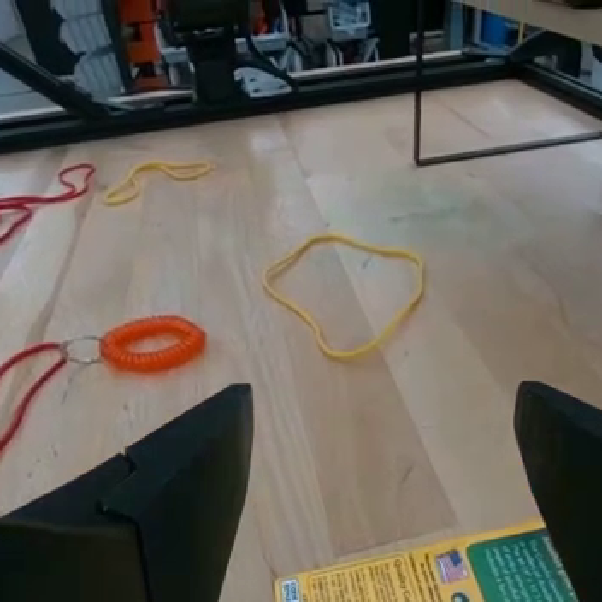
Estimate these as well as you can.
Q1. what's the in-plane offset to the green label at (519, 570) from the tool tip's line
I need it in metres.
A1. right: 0.052, down: 0.090

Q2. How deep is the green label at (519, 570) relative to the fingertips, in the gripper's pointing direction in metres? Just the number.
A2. 0.048

